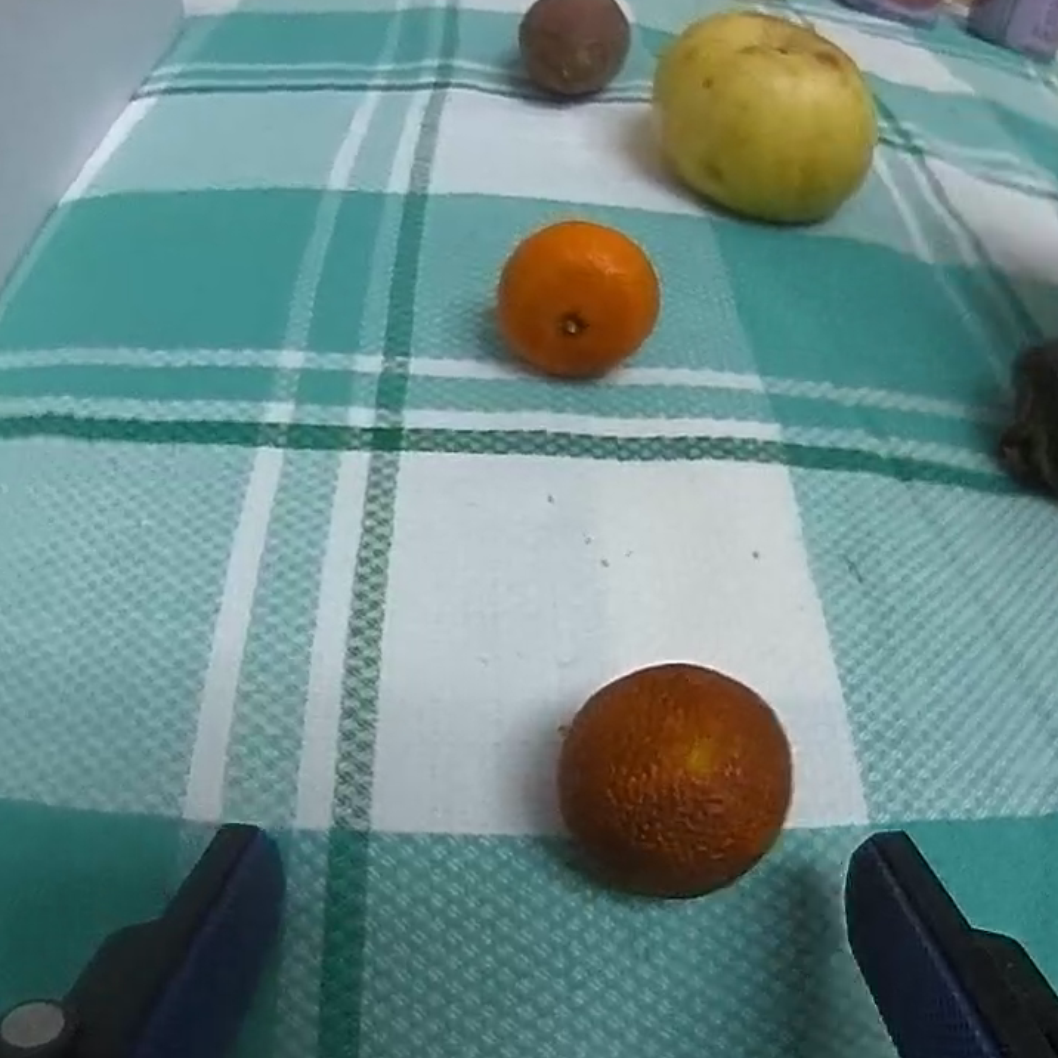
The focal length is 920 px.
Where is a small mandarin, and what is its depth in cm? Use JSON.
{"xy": [578, 297], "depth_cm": 17.0}
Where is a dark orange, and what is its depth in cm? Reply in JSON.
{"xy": [674, 777], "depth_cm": 11.0}
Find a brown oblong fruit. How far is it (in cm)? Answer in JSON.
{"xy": [571, 42], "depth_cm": 25.9}
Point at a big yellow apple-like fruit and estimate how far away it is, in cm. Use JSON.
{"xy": [766, 117], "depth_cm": 21.2}
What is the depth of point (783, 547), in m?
0.167
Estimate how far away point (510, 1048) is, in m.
0.110
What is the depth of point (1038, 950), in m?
0.123
